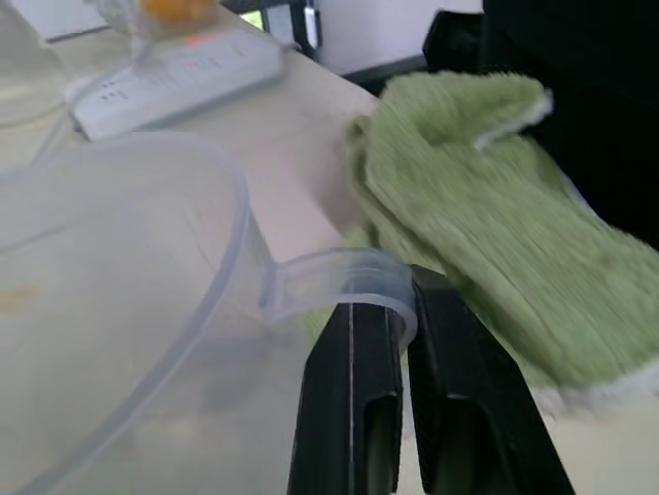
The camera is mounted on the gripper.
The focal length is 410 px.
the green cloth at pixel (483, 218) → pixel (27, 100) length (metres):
0.395
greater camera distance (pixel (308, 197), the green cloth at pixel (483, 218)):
pixel (308, 197)
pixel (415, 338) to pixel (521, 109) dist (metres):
0.208
